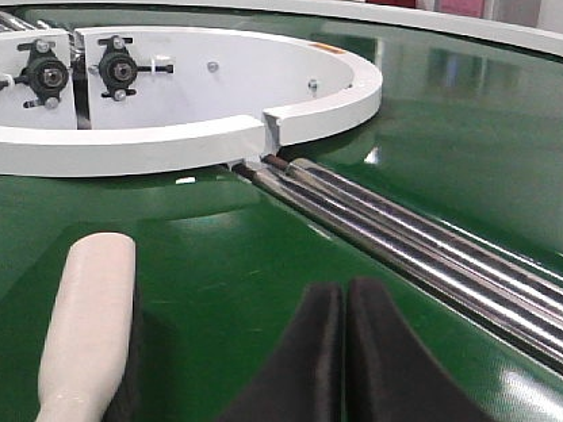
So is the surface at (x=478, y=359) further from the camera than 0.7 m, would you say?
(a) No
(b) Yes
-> a
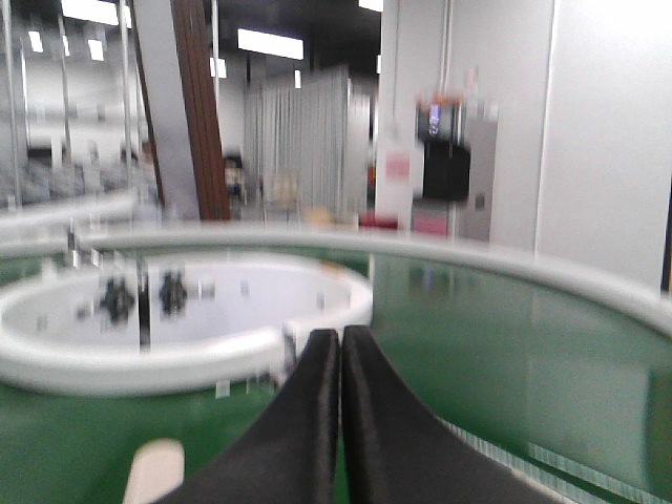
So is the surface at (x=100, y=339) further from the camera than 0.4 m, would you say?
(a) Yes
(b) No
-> a
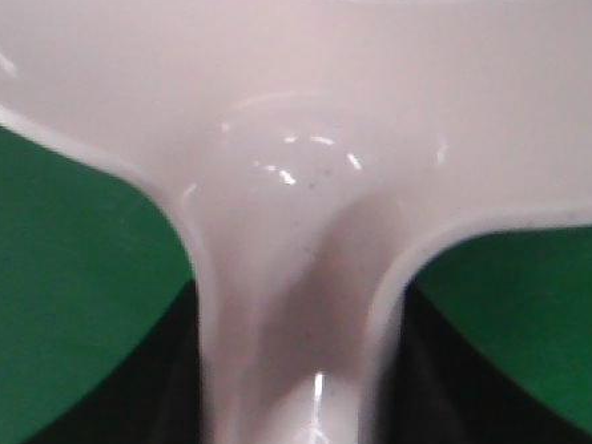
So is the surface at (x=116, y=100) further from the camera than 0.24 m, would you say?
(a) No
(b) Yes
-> a
